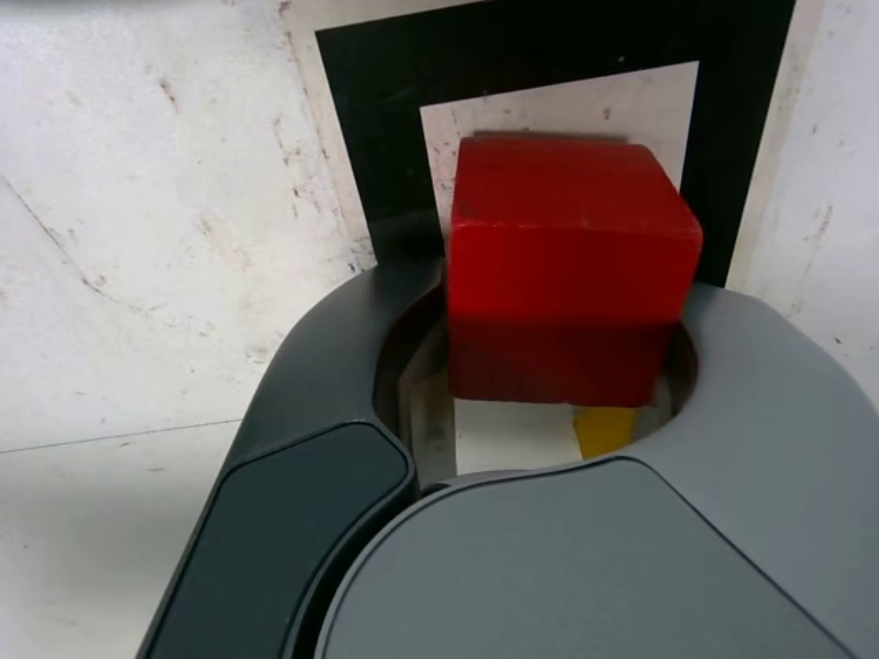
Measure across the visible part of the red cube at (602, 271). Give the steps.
Physical span ~ 4.1 cm
Edge pixels: (448, 263), (694, 276)
Span in the image = sqrt((694 - 448)**2 + (276 - 263)**2) = 246 px
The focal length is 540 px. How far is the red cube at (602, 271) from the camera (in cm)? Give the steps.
Distance from the camera = focal length * physical span / span in the image = 540 * 4.1 / 246 = 9.0 cm
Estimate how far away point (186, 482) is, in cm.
20.5
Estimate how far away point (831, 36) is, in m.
0.112
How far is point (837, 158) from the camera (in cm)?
13.0
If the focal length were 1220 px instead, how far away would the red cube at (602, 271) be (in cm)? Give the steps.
Distance from the camera = focal length * physical span / span in the image = 1220 * 4.1 / 246 = 20.3 cm
